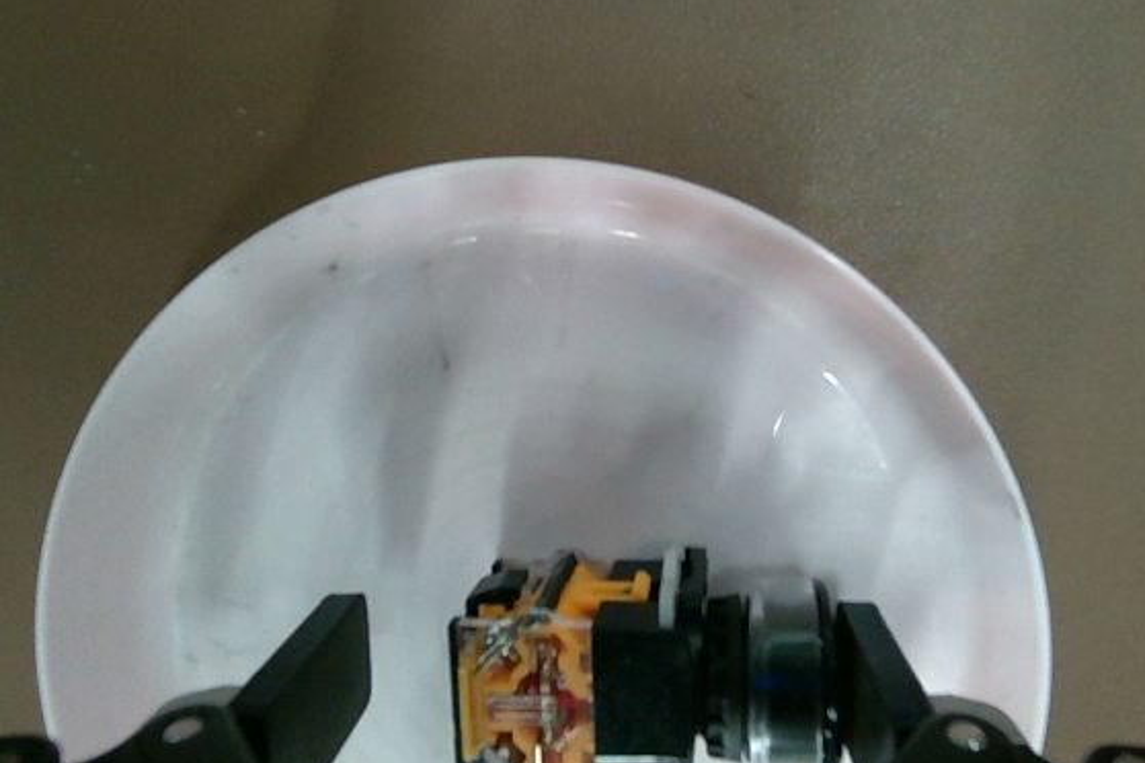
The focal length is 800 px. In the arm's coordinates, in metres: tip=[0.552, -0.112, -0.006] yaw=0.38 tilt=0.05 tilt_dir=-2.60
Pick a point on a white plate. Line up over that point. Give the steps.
White plate: pixel (462, 364)
Spot straight below the gripper: (609, 620)
Offset right in the picture ≈ -0.027 m
Offset up in the picture ≈ 0.055 m
Picture right, in the arm's axes = (cos(yaw), sin(yaw)) = (cos(0.38), sin(0.38)) = (0.929, 0.371)
Picture up, in the arm's axes = (-sin(yaw), cos(yaw)) = (-0.371, 0.929)
Move = offset right · picture right + offset up · picture up = -0.027 · (0.929, 0.371) + 0.055 · (-0.371, 0.929) = (-0.045, 0.041) m
Goal = tip + move = (0.552, -0.112) + (-0.045, 0.041) = (0.507, -0.071) m
Distance to move = √((-0.045)² + 0.041²) = 0.061 m
Already lined up (within 0.02 m)? 0.061 ≥ 0.02, so no
